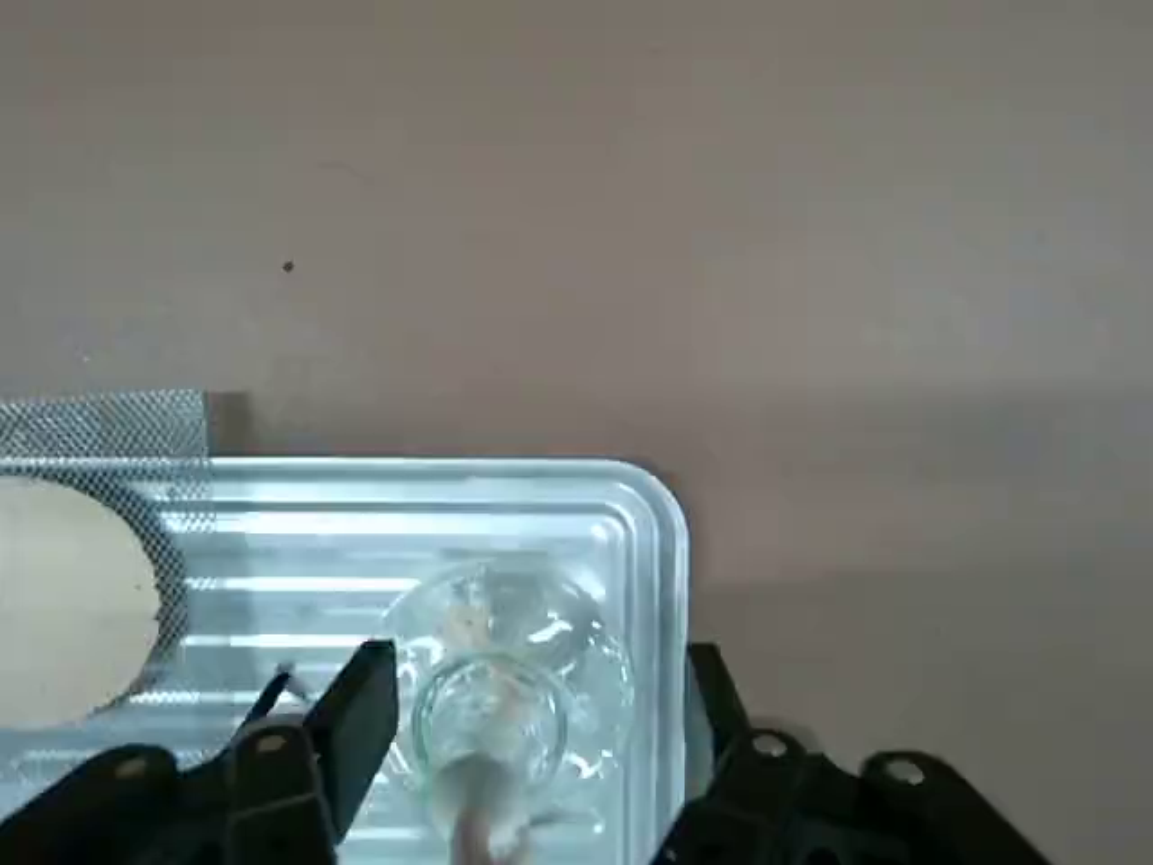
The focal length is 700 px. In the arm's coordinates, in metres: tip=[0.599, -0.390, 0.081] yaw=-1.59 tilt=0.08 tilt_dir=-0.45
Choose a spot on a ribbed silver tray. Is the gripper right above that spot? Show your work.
Ribbed silver tray: at (638, 541)
Spot straight below the gripper: (550, 581)
Error right in the image ≈ 0.030 m
Error up in the image ≈ 0.013 m
Image right, in the arm's axes = (cos(yaw), sin(yaw)) = (cos(-1.59), sin(-1.59)) = (-0.019, -1.000)
Image up, in the arm's axes = (-sin(yaw), cos(yaw)) = (1.000, -0.019)
Move = error right * image right + error up * image up = 0.030 * (-0.019, -1.000) + 0.013 * (1.000, -0.019) = (0.012, -0.030) m
Target = tip + move = (0.599, -0.390) + (0.012, -0.030) = (0.611, -0.420) m
Distance to move = sqrt(0.012^2 + (-0.030)^2) = 0.032 m
Lined up (within 0.02 m)? 0.032 >= 0.02, so no
